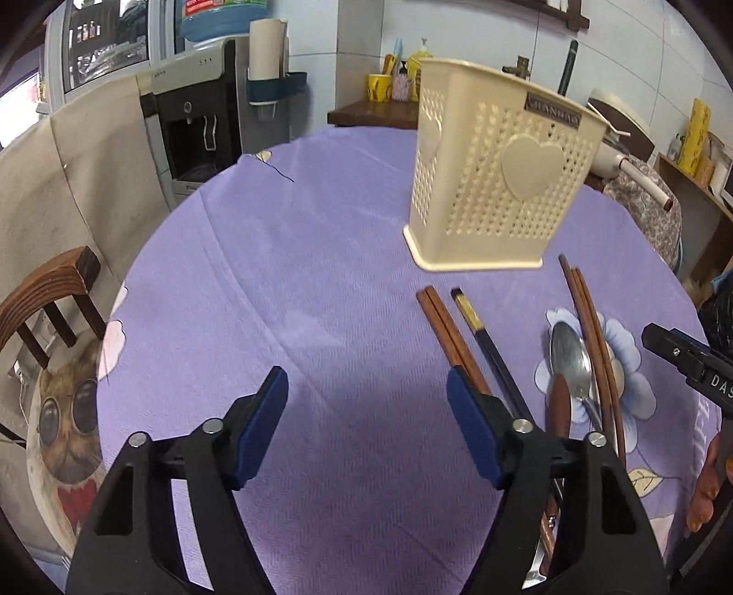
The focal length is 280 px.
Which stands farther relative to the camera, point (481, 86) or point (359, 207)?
point (359, 207)

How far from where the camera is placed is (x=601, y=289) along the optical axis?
0.22 m

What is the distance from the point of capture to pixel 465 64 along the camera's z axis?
4.01 inches

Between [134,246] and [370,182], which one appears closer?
[370,182]

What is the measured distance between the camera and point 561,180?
160mm

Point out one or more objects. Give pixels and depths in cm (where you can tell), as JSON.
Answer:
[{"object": "cream perforated utensil holder", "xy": [499, 184], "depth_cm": 16.4}, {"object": "water dispenser", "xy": [202, 105]}, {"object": "wooden chair", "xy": [46, 293]}, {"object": "gold band", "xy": [469, 312]}, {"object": "metal spoon", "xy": [570, 366], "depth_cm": 14.6}]

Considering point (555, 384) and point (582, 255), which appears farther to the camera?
point (582, 255)

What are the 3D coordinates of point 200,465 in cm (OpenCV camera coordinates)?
(-4.4, 4.5, 5.5)

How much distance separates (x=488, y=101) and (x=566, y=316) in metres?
0.18

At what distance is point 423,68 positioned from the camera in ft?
0.47

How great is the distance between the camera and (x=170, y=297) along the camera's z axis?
184mm

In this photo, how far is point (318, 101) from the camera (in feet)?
2.28

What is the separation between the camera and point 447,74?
0.12m

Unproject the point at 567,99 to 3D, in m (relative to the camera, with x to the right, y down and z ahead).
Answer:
(0.128, -0.125, 0.111)

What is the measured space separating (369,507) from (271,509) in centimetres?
4.7

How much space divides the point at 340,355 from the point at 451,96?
0.534 feet

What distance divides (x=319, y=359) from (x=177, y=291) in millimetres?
133

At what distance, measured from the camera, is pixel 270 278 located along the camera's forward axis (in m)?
0.20
